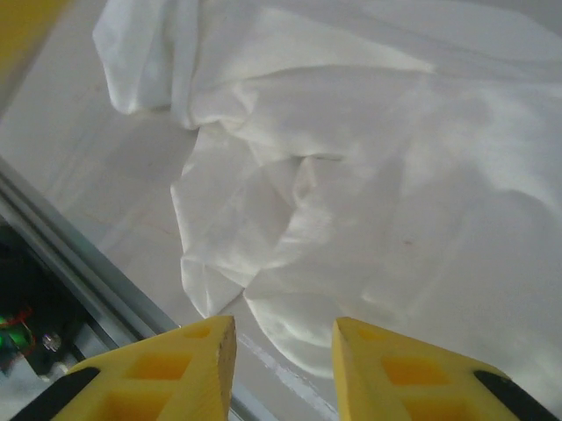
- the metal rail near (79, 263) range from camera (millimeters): 332
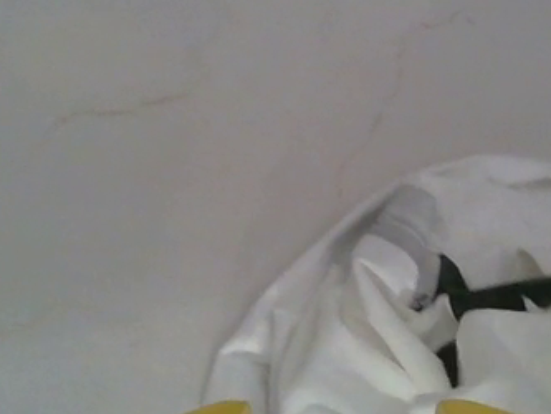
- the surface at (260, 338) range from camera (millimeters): 325
